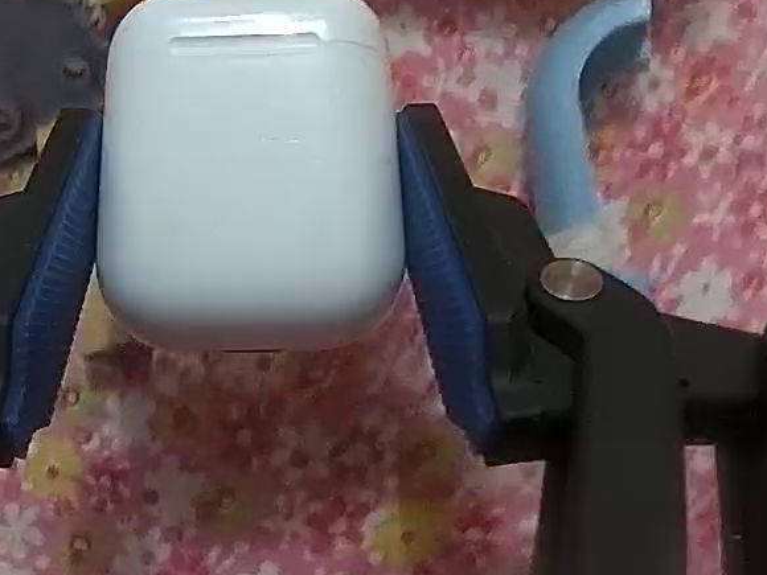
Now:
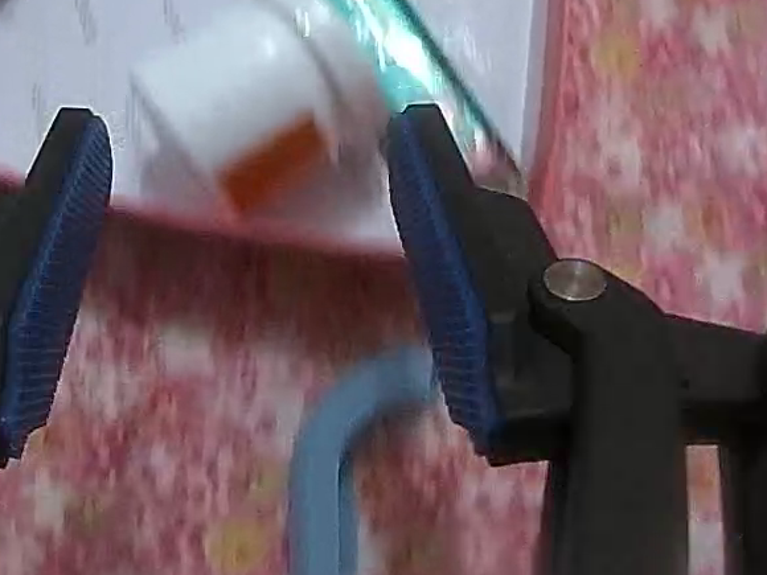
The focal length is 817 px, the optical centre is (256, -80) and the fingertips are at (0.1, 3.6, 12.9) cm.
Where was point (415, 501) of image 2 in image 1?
[644, 163]
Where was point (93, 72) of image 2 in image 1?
out of view
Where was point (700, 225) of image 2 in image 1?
out of view
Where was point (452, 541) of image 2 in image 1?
[682, 201]
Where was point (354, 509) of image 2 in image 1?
[587, 171]
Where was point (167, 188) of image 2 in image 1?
out of view
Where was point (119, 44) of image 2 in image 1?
out of view
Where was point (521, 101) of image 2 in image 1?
out of view
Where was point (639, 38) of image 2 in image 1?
out of view
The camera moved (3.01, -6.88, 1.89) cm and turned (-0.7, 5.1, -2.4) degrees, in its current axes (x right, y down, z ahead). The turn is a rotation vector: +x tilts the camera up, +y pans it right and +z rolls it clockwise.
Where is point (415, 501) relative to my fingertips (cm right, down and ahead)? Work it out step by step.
Match in image 1: (644, 163)
Lens distortion: too large to triangulate
Estimated depth ≈ 13.1 cm
Right of the camera ≈ 3.2 cm
Down from the camera ≈ 11.7 cm
From the fingertips = (right, down, depth) - fingertips = (3.2, 11.7, 13.1) - (0.1, 3.6, 12.9) = (3.1, 8.1, 0.2) cm
Would closing now pinch that exact spot? no
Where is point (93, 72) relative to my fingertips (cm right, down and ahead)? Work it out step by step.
Match in image 1: out of view, so can't triangulate
Estimated depth ≈ 20.7 cm
Right of the camera = (x - centre x) * depth / focal length = (93 - 256) * 20.7 / 817 = -4.1 cm
Down from the camera = (y - centre y) * depth / focal length = (72 - (-80)) * 20.7 / 817 = 3.9 cm
From the fingertips = (right, down, depth) - fingertips = (-4.1, 3.9, 20.7) - (0.1, 3.6, 12.9) = (-4.2, 0.3, 7.8) cm
Would closing now pinch that exact spot? no
